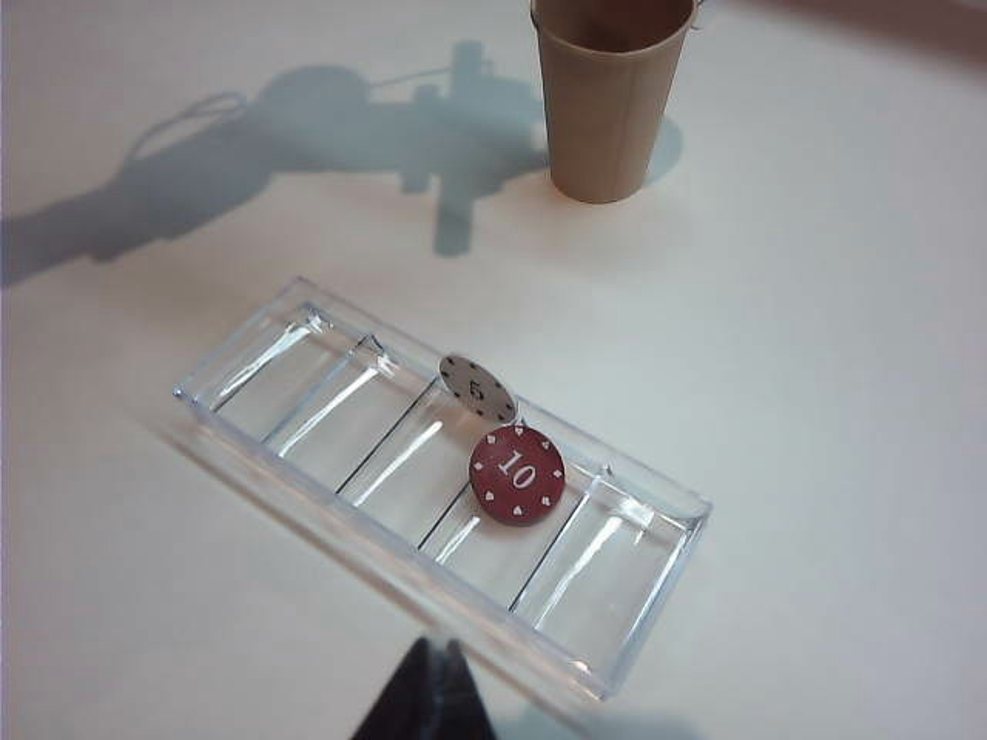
How far is the red chip laterally from where the fingertips are? I need it in inches. Just the number. Positive means right.

0.5

Does the tray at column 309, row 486 appear on the right-hand side relative to the gripper?

No

How far ahead of your fingertips is the red chip, counting only the way the gripper faces? I need it in inches. Just the number.

5.9

What's the forward offset of the tray from the fingertips along the tool axis? I need it in inches. Just the number.

6.2

